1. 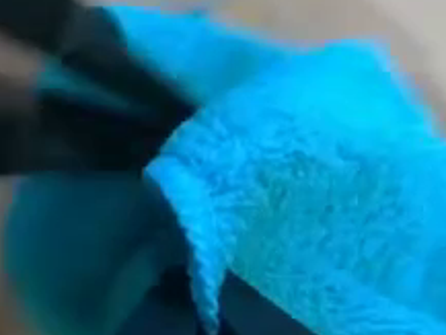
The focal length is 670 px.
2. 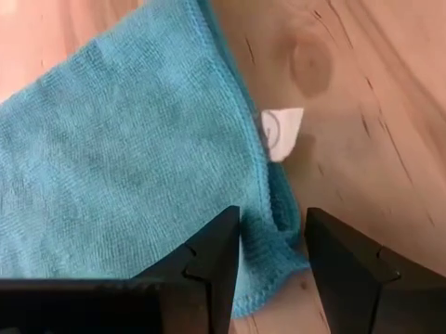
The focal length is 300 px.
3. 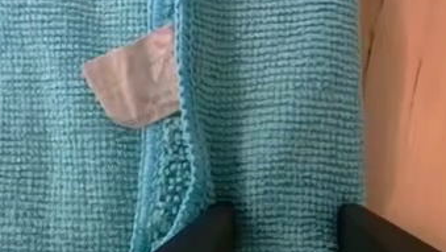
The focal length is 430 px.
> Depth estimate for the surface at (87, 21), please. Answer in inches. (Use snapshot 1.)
Roughly 6.1in.
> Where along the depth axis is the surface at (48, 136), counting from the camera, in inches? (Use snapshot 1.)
Roughly 6.0in.
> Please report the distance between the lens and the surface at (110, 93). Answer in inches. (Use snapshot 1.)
Roughly 6.4in.
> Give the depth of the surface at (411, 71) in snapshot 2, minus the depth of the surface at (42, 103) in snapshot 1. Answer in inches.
-2.2in.
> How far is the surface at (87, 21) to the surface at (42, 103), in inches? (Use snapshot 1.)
Roughly 0.9in.
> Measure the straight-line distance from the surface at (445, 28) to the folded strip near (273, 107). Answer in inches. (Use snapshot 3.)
Roughly 2.1in.
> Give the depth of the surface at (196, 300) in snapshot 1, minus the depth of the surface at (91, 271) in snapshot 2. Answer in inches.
-1.5in.
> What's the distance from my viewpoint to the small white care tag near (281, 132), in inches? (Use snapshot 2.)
Roughly 4.3in.
